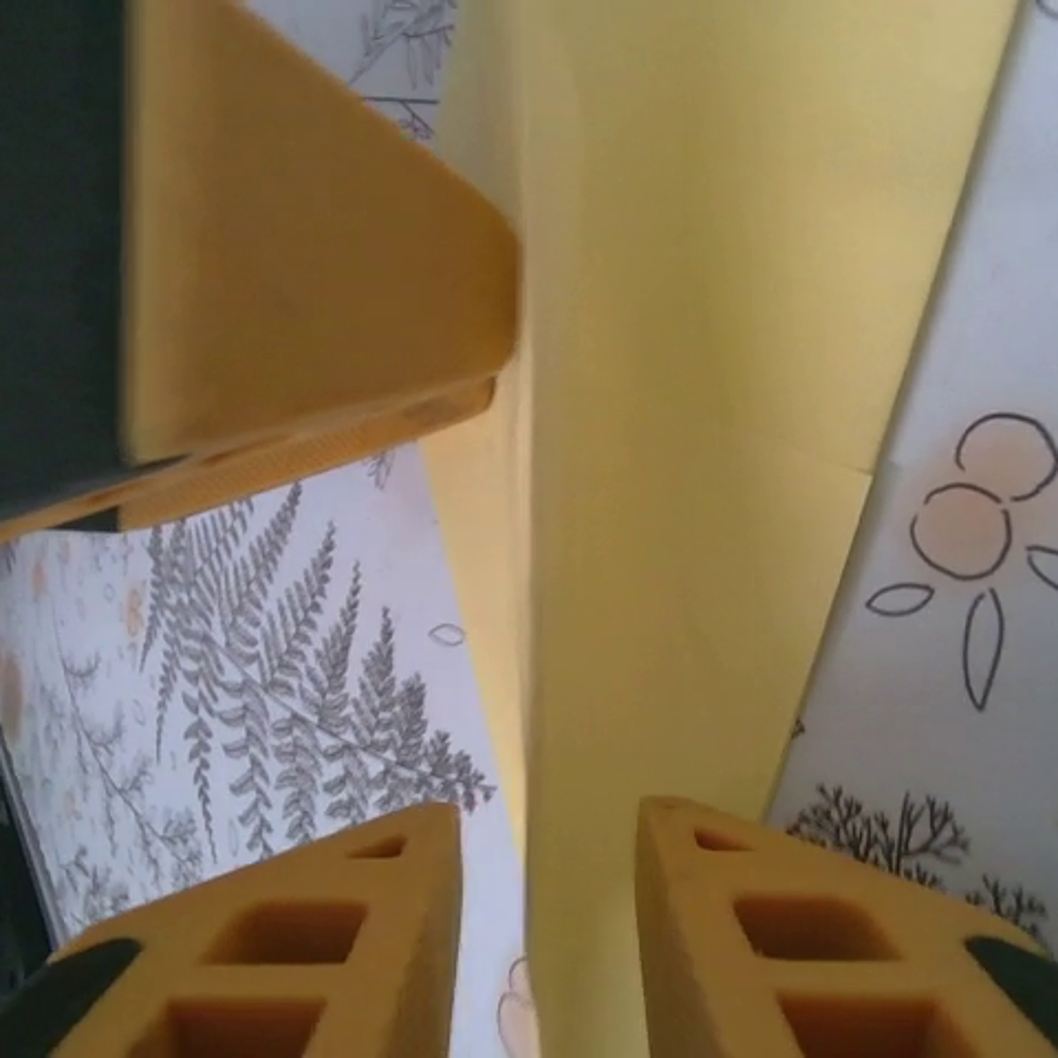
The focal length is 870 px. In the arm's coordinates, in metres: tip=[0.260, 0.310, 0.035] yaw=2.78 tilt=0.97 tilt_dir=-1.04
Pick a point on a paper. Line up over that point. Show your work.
Paper: pixel (719, 441)
Where the gripper would land: (676, 811)
Gap right in the picture ≈ 0.011 m
Gap up in the picture ≈ 0.044 m
Picture right, in the arm's axes = (cos(yaw), sin(yaw)) = (cos(2.78), sin(2.78)) = (-0.935, 0.354)
Picture up, in the arm's axes = (-sin(yaw), cos(yaw)) = (-0.354, -0.935)
Move = gap right * picture right + gap up * picture up = 0.011 * (-0.935, 0.354) + 0.044 * (-0.354, -0.935) = (-0.026, -0.037) m
Target = tip + move = (0.260, 0.310) + (-0.026, -0.037) = (0.234, 0.273) m
Length of the move = sqrt((-0.026)^2 + (-0.037)^2) = 0.045 m
Already lined up (within 0.02 m)? 0.045 >= 0.02, so no
